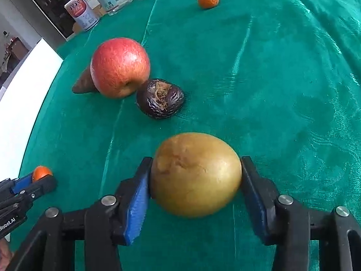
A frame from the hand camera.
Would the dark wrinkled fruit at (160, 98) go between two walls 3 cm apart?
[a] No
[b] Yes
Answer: a
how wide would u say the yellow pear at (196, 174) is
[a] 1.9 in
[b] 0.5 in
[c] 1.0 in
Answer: a
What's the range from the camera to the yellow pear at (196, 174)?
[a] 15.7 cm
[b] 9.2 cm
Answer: b
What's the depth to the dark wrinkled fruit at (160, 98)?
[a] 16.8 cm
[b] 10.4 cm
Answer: a
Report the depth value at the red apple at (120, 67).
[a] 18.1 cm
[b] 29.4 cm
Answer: a
